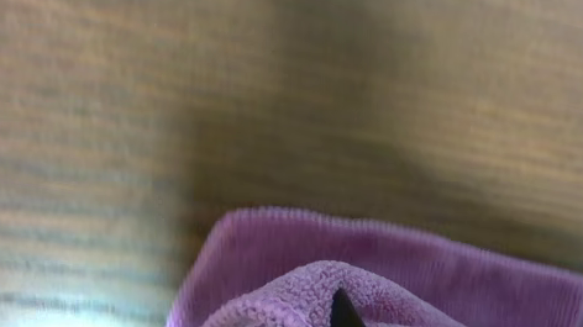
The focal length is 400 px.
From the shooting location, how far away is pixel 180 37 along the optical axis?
0.148 meters

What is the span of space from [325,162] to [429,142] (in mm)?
49

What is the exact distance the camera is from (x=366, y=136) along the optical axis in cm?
16.4

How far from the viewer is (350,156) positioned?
0.531 ft

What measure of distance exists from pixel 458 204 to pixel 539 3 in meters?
0.110

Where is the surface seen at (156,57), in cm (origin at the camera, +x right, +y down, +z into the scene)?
(-4.8, -3.8, 14.6)

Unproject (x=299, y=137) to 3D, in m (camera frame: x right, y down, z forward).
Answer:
(0.003, -0.010, 0.157)

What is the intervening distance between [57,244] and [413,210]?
133 millimetres

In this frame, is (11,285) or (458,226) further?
(458,226)

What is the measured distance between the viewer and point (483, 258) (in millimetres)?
172

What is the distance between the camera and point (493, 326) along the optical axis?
0.172m

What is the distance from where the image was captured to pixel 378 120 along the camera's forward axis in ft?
0.543

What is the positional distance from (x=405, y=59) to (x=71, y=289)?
0.153 m

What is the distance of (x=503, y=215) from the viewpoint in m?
0.179

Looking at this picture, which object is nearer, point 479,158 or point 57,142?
point 57,142

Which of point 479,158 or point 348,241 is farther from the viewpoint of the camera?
point 479,158

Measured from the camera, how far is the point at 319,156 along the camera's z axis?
0.520 feet

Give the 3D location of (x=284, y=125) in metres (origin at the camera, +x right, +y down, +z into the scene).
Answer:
(-0.002, -0.015, 0.156)

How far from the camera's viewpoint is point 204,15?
0.494 ft

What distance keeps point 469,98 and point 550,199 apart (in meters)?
0.065
